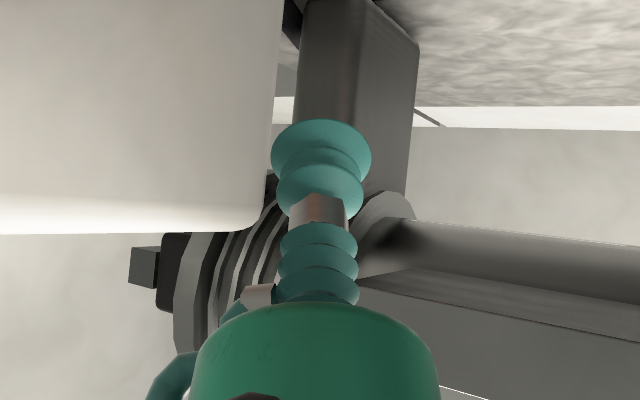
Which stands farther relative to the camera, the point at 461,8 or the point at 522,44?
the point at 522,44

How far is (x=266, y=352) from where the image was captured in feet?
0.22

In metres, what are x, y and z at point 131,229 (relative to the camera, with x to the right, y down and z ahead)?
(-0.150, 0.023, 0.400)

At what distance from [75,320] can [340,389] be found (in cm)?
258.8

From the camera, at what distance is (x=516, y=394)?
13.09 inches

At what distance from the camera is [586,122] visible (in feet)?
5.15

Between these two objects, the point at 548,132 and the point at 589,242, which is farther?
the point at 548,132

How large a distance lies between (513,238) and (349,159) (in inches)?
19.26

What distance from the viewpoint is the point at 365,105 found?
0.62 metres

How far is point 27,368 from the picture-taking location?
7.065ft

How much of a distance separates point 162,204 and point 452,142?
278.7cm

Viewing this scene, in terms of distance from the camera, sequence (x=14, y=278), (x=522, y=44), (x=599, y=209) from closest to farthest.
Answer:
(x=522, y=44) < (x=14, y=278) < (x=599, y=209)

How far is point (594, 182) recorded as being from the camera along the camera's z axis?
8.600ft

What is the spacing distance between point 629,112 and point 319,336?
5.169 ft

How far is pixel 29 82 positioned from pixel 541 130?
9.325 ft

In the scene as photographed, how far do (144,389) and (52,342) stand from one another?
0.66 meters

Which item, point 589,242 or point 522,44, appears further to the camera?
point 522,44

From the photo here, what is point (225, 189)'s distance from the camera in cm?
46.9

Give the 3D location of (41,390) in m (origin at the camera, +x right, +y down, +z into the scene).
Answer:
(-1.229, 0.840, 2.216)

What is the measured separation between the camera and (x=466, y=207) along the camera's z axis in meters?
2.95

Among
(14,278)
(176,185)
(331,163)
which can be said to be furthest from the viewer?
(14,278)

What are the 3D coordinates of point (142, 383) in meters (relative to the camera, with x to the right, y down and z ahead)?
(-0.954, 0.986, 2.700)

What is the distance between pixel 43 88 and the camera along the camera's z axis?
0.32m
